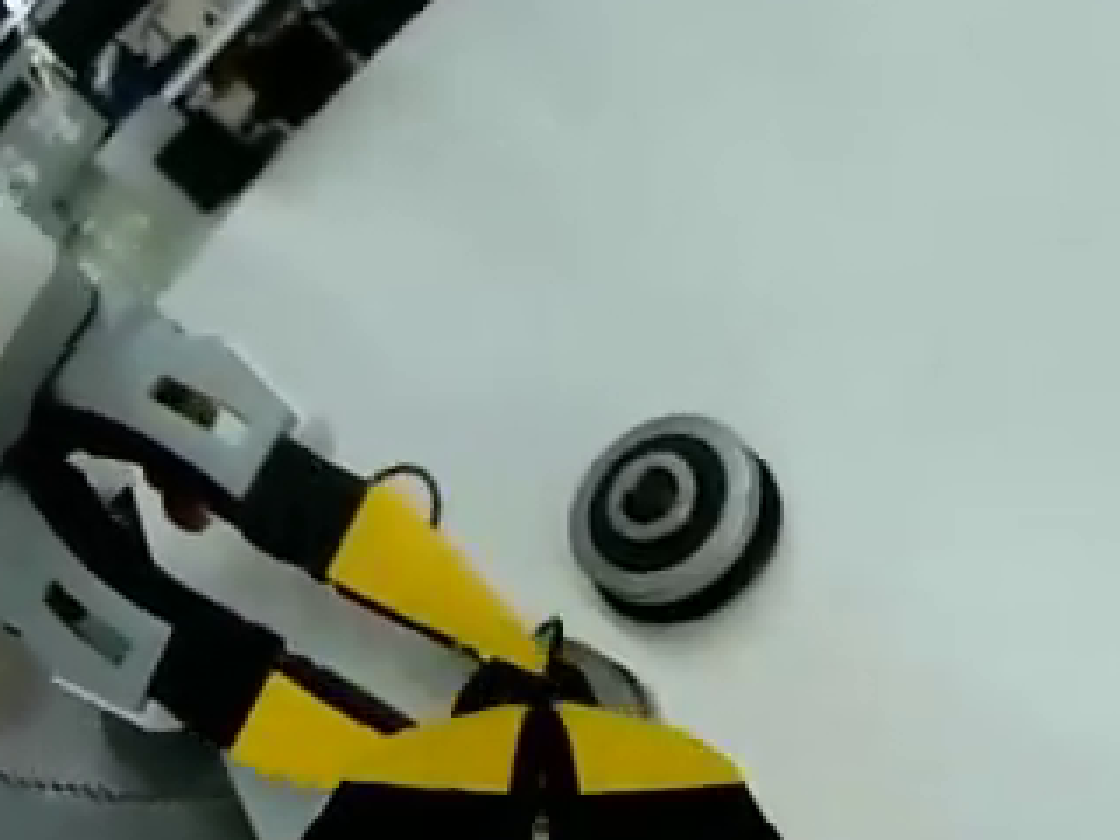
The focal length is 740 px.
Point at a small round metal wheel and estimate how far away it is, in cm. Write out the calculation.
Location: (680, 509)
Edges: (603, 591), (747, 448)
Size in pixels = √((747 − 603)² + (591 − 448)²) = 203 px
Physical size ≈ 4.0 cm
Distance from the camera = focal length × physical size ÷ size in pixels = 740 × 4.0 ÷ 203 = 14.6 cm
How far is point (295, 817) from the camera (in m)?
0.163
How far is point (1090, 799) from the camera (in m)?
0.078
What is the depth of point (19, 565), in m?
0.124
